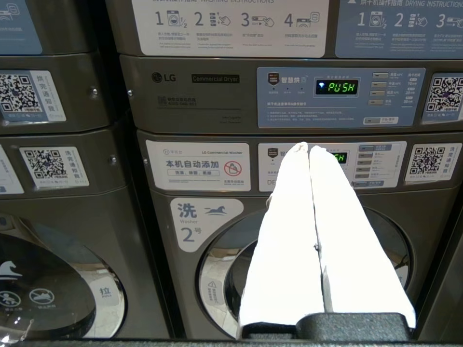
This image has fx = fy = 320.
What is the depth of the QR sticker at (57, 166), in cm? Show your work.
Actual size ≈ 9.9 cm
Edges: (28, 167), (83, 166)
Apparent size = √((83 - 28)² + (167 - 166)²) = 55 px
Depth = focal length × actual size / apparent size = 320 × 9.9 / 55 = 57.6 cm
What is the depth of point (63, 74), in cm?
51.1
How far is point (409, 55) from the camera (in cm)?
51.1
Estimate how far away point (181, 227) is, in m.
0.675
